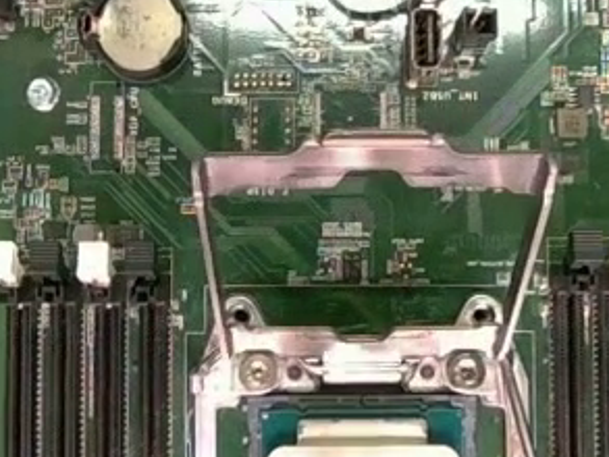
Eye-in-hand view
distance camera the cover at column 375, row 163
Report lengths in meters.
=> 0.136 m.
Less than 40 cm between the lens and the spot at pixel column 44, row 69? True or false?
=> True.
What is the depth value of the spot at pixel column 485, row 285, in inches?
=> 7.4 in.
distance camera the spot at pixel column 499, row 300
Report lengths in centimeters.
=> 18.6 cm.
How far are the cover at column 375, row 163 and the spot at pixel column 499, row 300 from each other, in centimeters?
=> 6.5 cm.
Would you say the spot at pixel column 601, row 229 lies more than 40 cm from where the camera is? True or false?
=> False.
